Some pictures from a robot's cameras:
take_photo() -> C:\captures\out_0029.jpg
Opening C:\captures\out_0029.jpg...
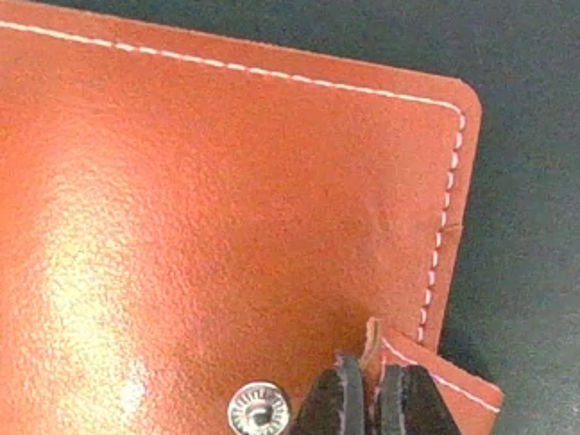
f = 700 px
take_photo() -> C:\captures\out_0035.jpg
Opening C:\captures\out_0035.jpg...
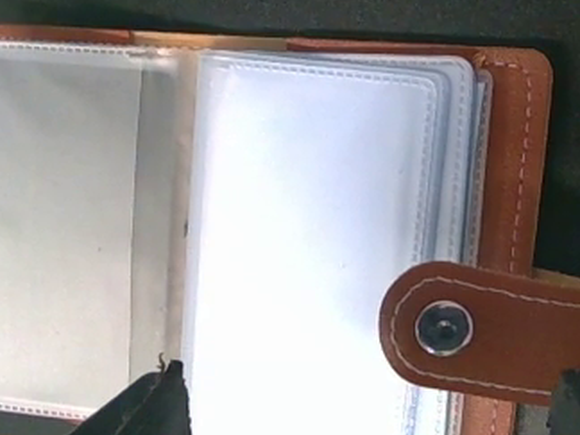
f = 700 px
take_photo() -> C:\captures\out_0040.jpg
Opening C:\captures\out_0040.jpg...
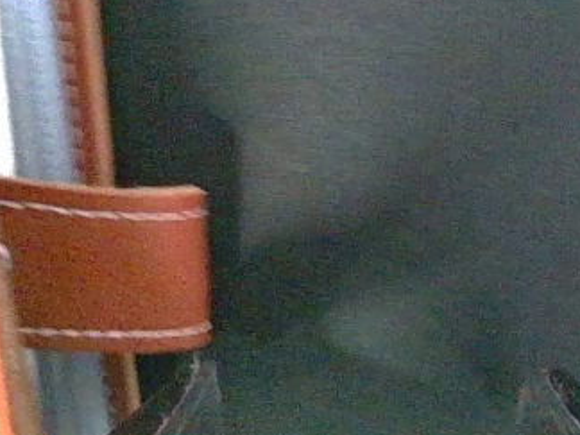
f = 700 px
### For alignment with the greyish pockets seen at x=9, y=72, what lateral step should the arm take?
Left: 4.3 cm.

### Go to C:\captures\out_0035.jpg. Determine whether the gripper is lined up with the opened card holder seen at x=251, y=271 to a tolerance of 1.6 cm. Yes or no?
No.

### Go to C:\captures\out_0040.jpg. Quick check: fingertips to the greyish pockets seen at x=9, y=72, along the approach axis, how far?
About 0.6 cm.

